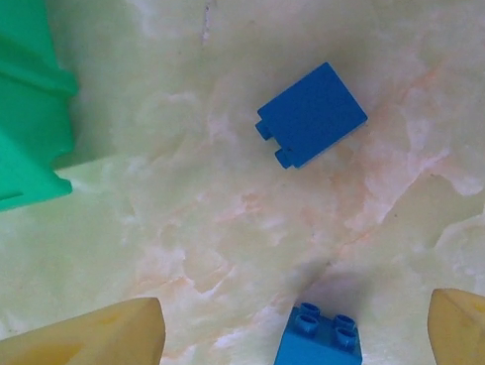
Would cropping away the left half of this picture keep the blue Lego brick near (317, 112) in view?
yes
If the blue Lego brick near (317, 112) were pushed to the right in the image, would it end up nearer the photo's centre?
no
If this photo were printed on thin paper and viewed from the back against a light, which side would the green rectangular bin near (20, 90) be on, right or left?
right
